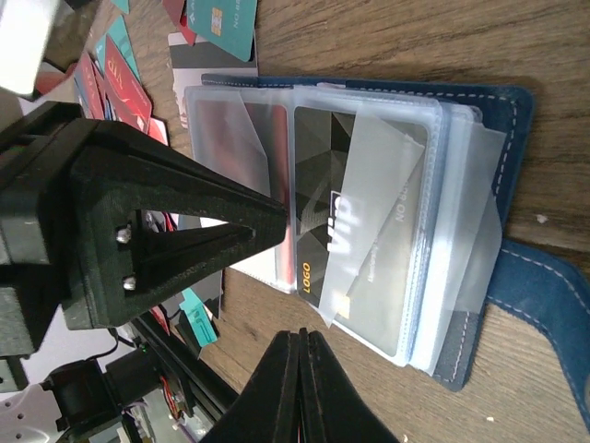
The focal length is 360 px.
### When rendering a z-buffer whose values increase with distance from the camera, which has the larger value, the red card seen at [125, 91] or the teal card seen at [224, 22]?
the red card

### If the photo were rotated 180 degrees, which side of the teal card seen at [224, 22] would the red card seen at [125, 91] be on, right or left?
right

### Is pulling the red card seen at [125, 91] to the right in the photo a way to move it away from the teal card seen at [224, 22]?
no

### If a photographer sorted just the red card seen at [125, 91] and the teal card seen at [224, 22] into near and far layers, would the red card seen at [125, 91] go in the background or the foreground?
the background

### Which half of the frame is the better place to drop a tool that must not touch the part of the card holder seen at [533, 299], right or left?
left

